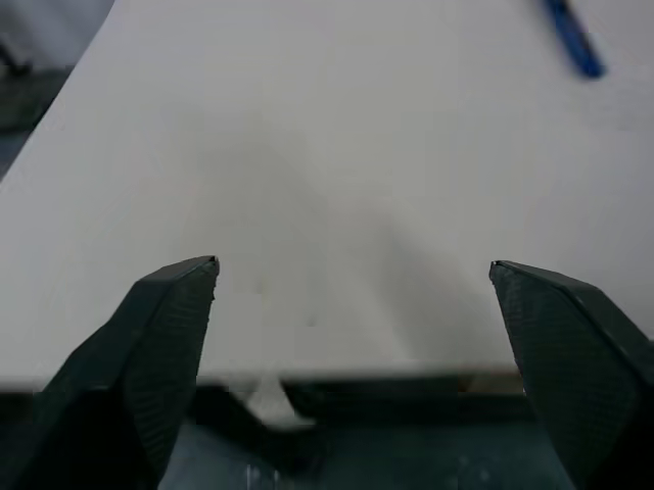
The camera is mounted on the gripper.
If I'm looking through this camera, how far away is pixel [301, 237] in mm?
The camera is 166 mm from pixel [301, 237].

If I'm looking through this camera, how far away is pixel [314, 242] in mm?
The camera is 164 mm from pixel [314, 242].

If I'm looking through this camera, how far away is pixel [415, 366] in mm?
The camera is 134 mm from pixel [415, 366].

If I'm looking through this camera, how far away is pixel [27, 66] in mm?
The camera is 924 mm from pixel [27, 66].

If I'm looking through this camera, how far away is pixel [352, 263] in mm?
The camera is 156 mm from pixel [352, 263].

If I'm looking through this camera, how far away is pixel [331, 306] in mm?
The camera is 147 mm from pixel [331, 306].

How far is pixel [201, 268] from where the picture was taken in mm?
That's 91 mm.

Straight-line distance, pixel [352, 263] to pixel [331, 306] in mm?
My estimate is 20 mm.

